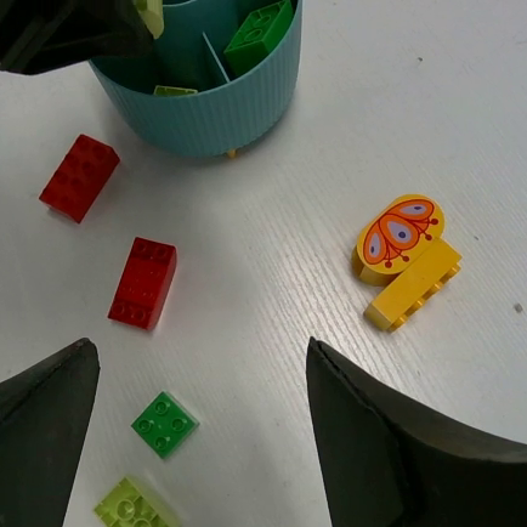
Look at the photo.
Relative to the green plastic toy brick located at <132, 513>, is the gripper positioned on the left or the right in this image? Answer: right
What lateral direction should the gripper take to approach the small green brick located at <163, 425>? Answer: left
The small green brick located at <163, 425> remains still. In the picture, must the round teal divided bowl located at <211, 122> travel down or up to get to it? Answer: down
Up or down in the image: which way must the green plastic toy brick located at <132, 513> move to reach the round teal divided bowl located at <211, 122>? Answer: up
